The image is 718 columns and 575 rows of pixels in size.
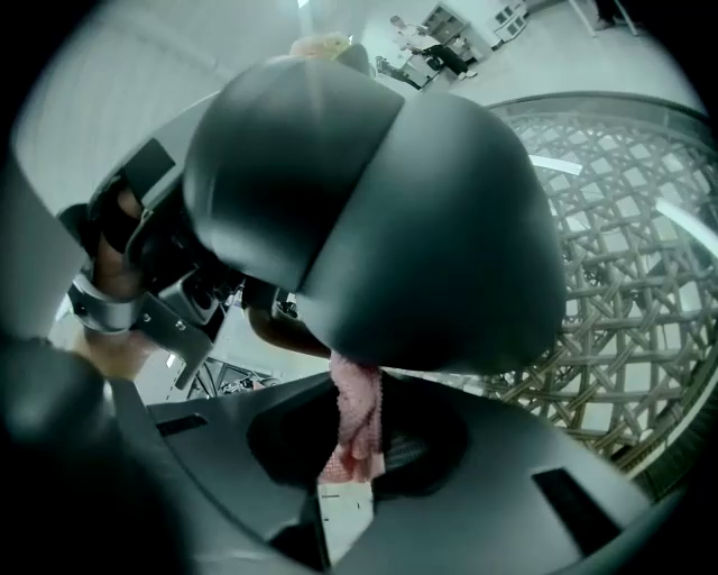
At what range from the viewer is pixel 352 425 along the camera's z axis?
79mm

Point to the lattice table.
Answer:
(628, 281)

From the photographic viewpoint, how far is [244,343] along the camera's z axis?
4.056 m

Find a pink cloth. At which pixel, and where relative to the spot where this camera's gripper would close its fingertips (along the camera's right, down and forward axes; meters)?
(357, 410), offset (0.003, 0.014, -0.026)

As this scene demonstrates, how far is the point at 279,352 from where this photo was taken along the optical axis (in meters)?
4.389
